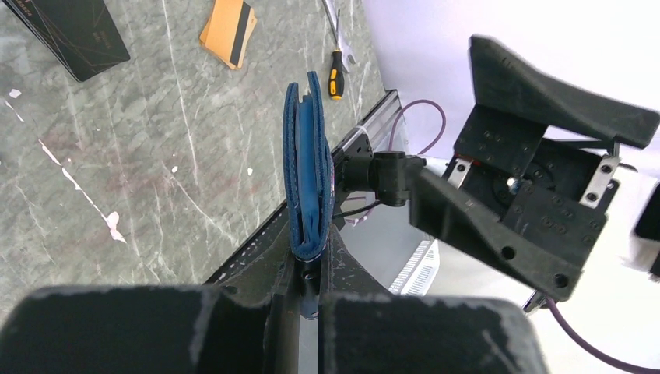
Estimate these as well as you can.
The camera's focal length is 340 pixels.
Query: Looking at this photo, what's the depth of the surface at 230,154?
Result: 42.9 centimetres
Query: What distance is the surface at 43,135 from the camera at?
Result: 27.6 centimetres
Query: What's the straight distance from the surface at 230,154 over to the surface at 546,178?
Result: 34.3 centimetres
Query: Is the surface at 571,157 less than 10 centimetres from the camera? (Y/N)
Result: N
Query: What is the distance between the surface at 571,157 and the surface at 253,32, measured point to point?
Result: 39.7 centimetres
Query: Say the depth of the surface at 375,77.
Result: 72.2 centimetres
